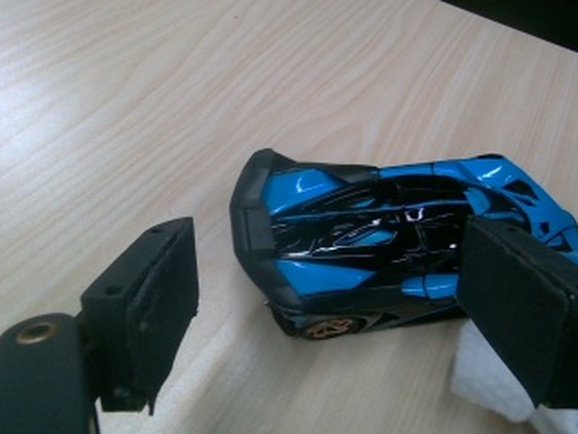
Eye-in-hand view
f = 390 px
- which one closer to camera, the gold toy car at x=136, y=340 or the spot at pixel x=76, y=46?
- This photo doesn't show any gold toy car.
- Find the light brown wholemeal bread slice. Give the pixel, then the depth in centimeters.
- The camera can't see the light brown wholemeal bread slice from here.
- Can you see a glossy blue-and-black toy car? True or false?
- True.
